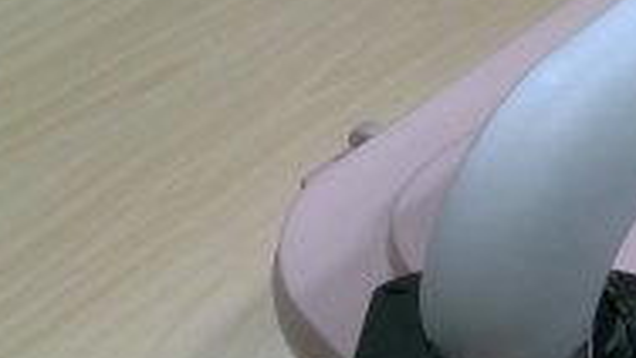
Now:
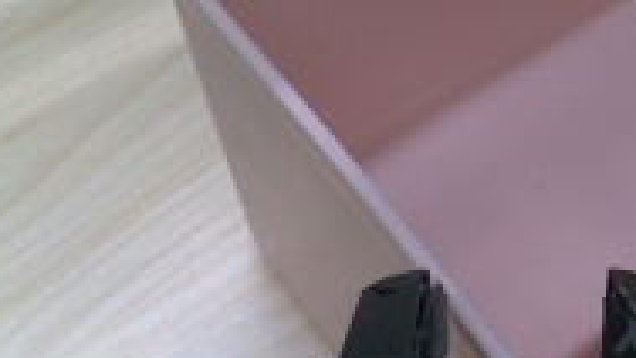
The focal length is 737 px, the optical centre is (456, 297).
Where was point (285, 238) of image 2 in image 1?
out of view
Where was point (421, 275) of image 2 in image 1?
on the gripper
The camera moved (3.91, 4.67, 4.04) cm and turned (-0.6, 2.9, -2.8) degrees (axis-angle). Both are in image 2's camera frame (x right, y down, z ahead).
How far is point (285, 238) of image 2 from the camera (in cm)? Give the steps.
In image 1: out of view, so can't triangulate
Depth ~ 19.4 cm
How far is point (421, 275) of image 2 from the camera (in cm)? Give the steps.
In image 1: it moves with the camera, so can't triangulate
Depth ~ 9.4 cm
